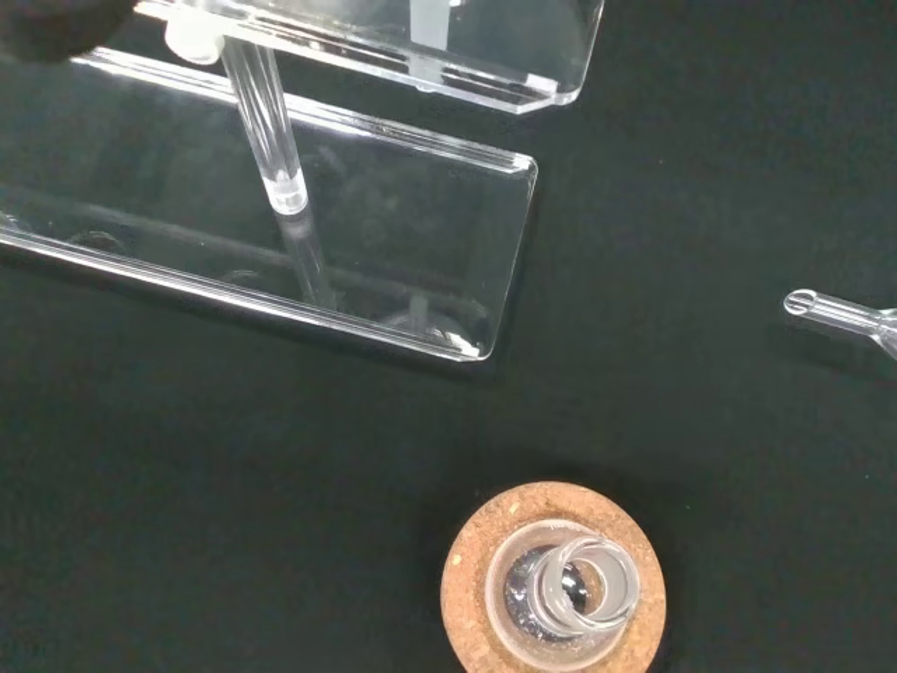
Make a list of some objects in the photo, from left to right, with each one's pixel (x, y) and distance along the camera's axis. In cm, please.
clear glass tube: [251, 69]; 27.5 cm
clear glass tube: [845, 306]; 36.2 cm

